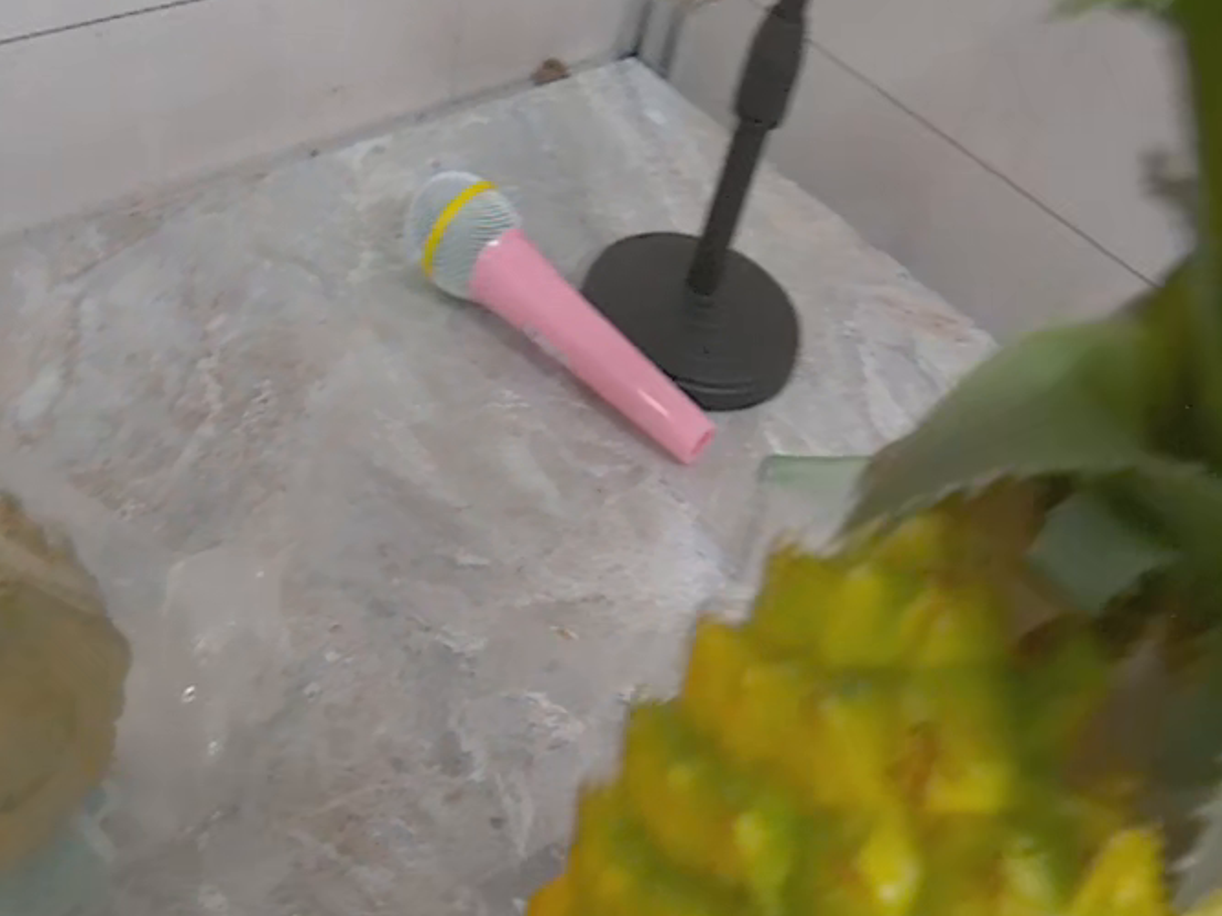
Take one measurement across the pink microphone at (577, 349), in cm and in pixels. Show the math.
True span ≈ 17.0 cm
Opposite edges: (419, 190), (688, 460)
Span in pixels = √((688 - 419)² + (460 - 190)²) = 381 px
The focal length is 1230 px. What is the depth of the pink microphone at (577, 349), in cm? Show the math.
Distance = focal length · true span / span in pixels = 1230 · 17.0 / 381 = 54.9 cm
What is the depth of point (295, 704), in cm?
44.0
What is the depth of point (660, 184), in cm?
68.5
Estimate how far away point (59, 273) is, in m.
0.537
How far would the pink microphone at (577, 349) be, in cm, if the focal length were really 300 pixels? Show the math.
Distance = focal length · true span / span in pixels = 300 · 17.0 / 381 = 13.4 cm
